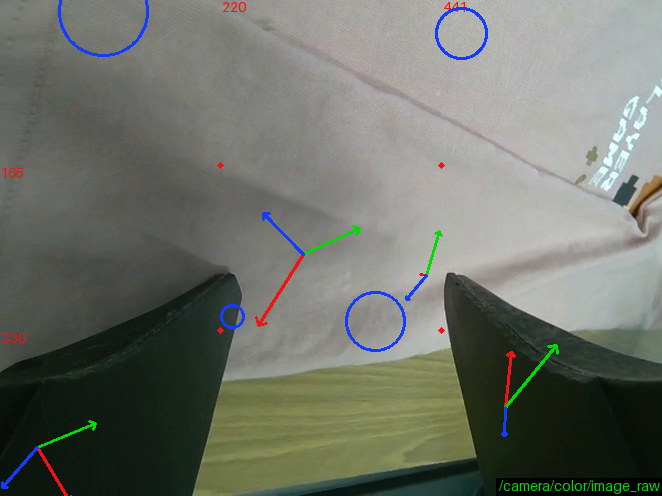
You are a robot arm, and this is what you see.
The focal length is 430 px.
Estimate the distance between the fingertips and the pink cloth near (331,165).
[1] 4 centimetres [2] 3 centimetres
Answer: 1
